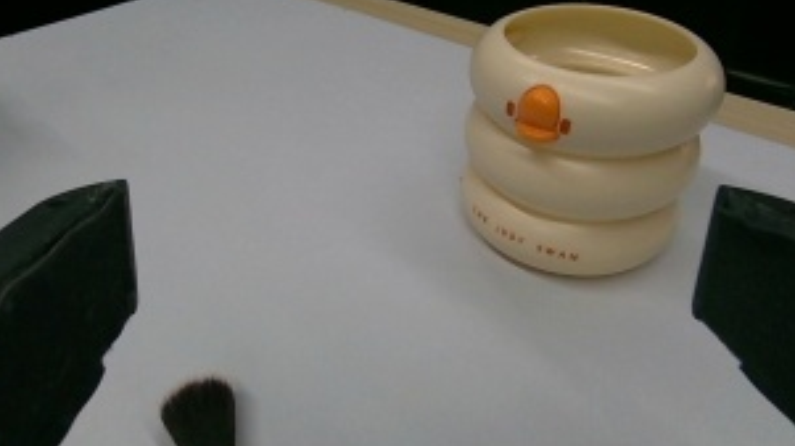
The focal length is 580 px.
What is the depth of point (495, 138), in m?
0.25
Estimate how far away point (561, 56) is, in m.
0.29
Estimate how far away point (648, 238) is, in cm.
24.5
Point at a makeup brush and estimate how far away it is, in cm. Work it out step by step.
Pixel: (199, 407)
Edges: (168, 428), (234, 423)
Size in the image = sqrt((234 - 168)**2 + (428 - 423)**2) = 66 px
True size ~ 2.3 cm
Depth = focal length * true size / size in the image = 580 * 2.3 / 66 = 20.2 cm
